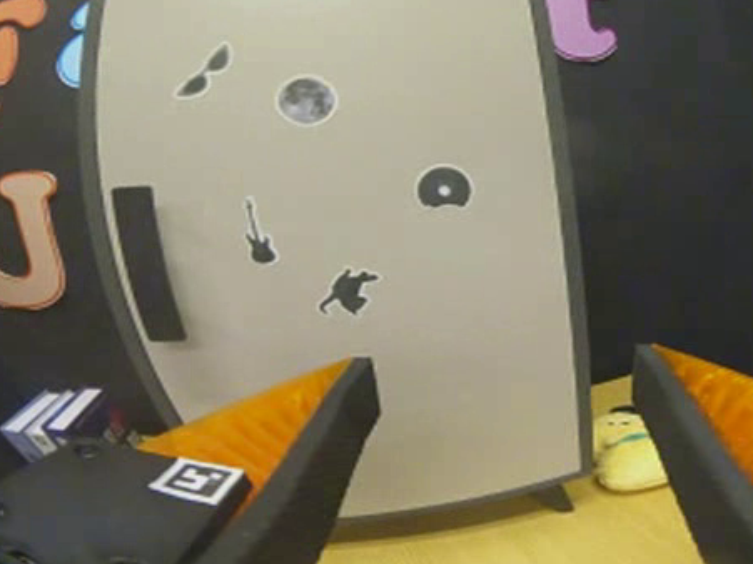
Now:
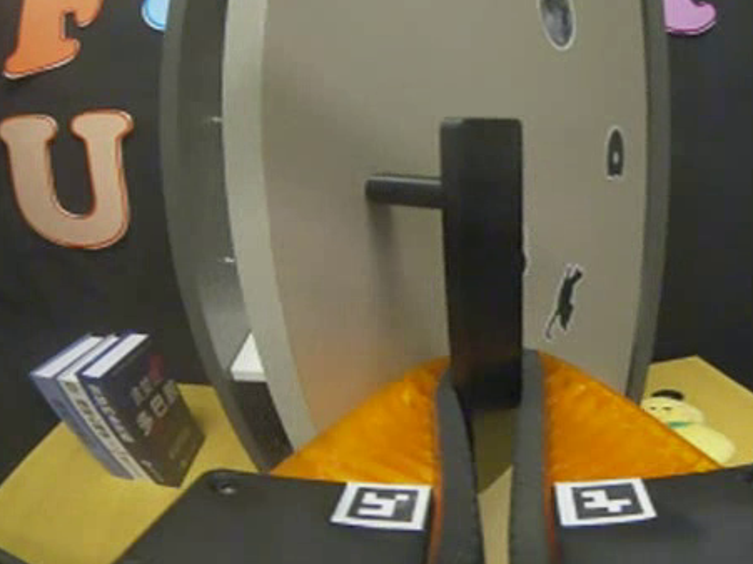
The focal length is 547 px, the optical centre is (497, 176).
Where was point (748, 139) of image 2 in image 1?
[657, 156]
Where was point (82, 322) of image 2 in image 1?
[36, 381]
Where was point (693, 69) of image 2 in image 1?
[595, 95]
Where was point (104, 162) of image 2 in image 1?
[33, 223]
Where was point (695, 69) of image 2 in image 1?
[597, 94]
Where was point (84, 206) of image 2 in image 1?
[20, 267]
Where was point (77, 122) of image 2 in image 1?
[3, 184]
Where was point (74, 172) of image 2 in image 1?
[6, 234]
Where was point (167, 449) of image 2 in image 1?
hidden
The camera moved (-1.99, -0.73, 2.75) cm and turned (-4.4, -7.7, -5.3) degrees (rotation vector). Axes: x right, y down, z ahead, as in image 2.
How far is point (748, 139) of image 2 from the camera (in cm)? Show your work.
Match in image 1: (657, 156)
Lens distortion: too large to triangulate
Estimated depth ≈ 101.6 cm
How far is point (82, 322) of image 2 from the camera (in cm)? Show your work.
Match in image 1: (36, 381)
Lens distortion: too large to triangulate
Estimated depth ≈ 78.1 cm
